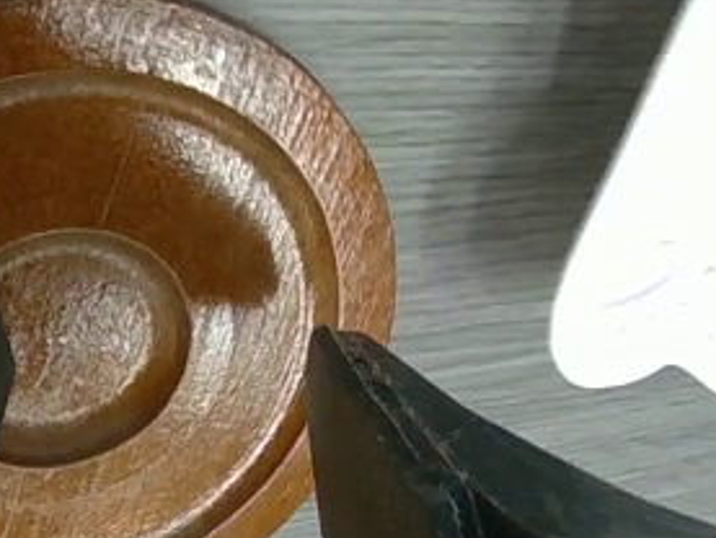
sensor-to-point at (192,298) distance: 6 in
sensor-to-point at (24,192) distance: 5 in
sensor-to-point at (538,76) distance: 7 in
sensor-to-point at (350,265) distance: 6 in
